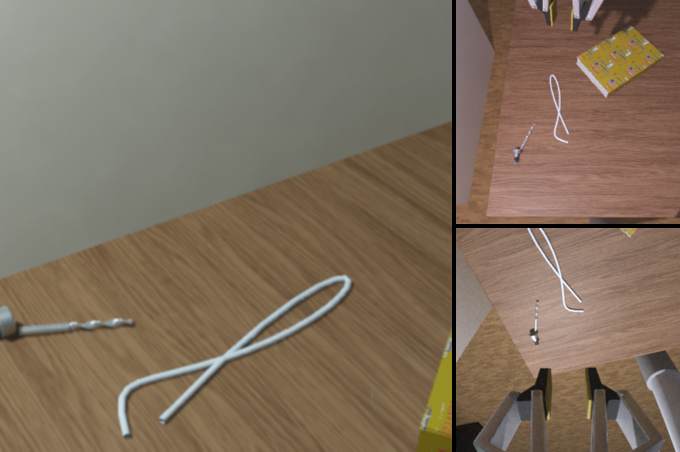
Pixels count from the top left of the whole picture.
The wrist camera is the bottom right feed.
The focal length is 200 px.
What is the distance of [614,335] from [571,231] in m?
0.24

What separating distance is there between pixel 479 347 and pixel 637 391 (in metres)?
1.21

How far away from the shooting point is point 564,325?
0.47 meters

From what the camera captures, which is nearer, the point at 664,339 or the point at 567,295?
the point at 567,295

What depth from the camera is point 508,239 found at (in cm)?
36.0

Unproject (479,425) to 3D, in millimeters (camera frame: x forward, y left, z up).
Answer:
(1837, 798, -766)

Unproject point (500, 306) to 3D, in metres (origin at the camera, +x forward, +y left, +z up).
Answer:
(0.437, 0.144, 0.071)

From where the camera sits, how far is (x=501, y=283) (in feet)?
1.34

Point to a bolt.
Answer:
[534,337]

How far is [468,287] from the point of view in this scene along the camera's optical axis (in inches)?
38.49

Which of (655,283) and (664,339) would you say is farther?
(664,339)

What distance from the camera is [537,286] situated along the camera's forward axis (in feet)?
1.35

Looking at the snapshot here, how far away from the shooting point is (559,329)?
47.2cm

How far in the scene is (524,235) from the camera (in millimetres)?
357

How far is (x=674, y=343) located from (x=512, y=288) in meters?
0.40

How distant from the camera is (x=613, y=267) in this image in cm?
38.9

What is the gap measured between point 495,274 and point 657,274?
0.32 metres
